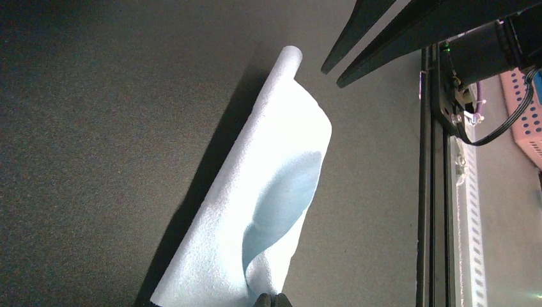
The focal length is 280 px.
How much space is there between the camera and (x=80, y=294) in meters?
0.092

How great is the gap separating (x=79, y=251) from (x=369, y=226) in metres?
0.170

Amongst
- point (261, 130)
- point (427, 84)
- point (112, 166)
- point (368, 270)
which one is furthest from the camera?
point (427, 84)

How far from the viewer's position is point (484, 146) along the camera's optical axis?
406 millimetres

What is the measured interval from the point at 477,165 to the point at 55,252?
1.433ft

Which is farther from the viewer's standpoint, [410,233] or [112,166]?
[410,233]

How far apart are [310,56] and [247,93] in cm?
7.0

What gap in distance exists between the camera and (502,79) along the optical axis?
22.96 inches

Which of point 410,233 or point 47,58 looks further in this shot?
point 410,233

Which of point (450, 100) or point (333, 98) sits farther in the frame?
point (450, 100)

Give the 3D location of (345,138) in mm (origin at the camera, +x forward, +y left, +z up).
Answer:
(203, -52, 13)

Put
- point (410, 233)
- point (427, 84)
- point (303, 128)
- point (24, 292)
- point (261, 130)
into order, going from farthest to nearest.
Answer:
point (427, 84)
point (410, 233)
point (303, 128)
point (261, 130)
point (24, 292)

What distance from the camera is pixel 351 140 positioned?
206 millimetres

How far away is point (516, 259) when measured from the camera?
0.383 metres

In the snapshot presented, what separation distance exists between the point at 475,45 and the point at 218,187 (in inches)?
13.98

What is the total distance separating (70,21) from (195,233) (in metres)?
0.097

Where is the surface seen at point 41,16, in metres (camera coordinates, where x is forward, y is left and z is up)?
(0.103, 0.086, 0.052)

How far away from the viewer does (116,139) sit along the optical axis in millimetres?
109

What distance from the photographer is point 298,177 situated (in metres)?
0.151

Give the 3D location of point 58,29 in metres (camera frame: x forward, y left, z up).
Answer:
(0.105, 0.082, 0.048)

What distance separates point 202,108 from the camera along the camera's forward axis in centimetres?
13.6

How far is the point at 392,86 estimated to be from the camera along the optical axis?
0.882ft

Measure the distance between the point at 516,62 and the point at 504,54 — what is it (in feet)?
0.048
